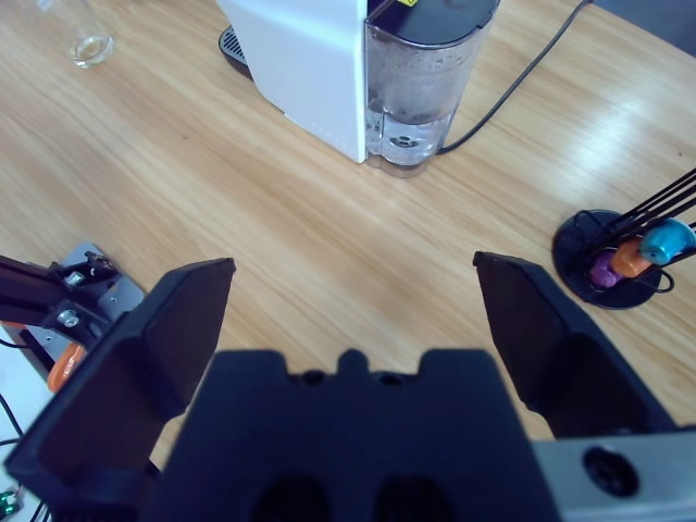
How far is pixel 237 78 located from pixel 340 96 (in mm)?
218

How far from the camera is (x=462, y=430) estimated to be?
0.046m

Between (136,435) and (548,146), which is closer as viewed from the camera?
(136,435)

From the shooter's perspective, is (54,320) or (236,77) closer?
(54,320)

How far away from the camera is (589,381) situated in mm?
69

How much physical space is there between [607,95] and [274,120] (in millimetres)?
426

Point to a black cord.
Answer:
(523, 76)

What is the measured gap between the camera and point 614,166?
0.375 meters

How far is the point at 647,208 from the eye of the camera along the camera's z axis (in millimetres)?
291

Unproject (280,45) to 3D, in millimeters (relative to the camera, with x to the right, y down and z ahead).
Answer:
(-73, -219, 305)

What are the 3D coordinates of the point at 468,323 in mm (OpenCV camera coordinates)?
(115, 49, 332)

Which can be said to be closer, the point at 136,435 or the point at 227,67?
the point at 136,435

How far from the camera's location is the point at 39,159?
41.3 centimetres

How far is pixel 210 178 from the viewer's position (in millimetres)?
394

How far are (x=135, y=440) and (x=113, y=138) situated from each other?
48.7 cm

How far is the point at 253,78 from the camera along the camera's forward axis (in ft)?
1.298

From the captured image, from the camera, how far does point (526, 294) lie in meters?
0.088

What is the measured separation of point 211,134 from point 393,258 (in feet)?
0.930
